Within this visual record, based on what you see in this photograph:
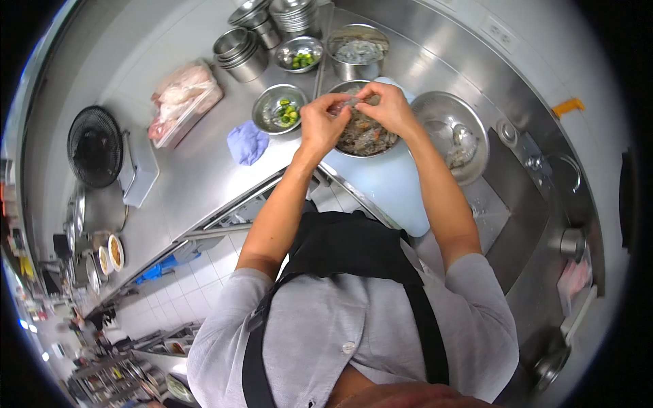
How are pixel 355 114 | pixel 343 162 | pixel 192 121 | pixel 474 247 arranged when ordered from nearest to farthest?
pixel 474 247 < pixel 355 114 < pixel 343 162 < pixel 192 121

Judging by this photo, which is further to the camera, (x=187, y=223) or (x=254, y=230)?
(x=187, y=223)

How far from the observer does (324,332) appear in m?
0.169

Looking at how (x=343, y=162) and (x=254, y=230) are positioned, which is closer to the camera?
(x=254, y=230)

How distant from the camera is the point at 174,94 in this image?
1.712 ft

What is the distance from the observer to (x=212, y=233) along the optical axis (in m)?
0.975

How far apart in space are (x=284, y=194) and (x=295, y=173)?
0.043m

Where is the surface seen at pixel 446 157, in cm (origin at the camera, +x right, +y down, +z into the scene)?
(37.0, -12.5, 50.4)

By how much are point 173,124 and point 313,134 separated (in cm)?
61.4

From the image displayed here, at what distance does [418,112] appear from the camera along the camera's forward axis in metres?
0.472

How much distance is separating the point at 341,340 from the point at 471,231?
300 mm

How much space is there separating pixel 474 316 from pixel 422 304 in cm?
7.0

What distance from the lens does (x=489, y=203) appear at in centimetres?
73.6

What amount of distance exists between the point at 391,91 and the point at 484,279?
344 millimetres

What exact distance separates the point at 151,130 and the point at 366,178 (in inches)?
31.71

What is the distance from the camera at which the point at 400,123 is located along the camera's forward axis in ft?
1.092

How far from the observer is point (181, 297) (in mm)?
1705

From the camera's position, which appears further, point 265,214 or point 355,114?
point 355,114

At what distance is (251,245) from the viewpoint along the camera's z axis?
1.194 ft

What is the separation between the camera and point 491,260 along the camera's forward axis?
2.442ft

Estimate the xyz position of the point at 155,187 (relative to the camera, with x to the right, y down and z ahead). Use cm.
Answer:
(-73.0, -6.4, 74.0)

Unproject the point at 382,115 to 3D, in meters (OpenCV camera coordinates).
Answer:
(0.120, -0.155, 0.344)

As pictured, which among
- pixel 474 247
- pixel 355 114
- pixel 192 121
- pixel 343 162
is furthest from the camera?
pixel 192 121
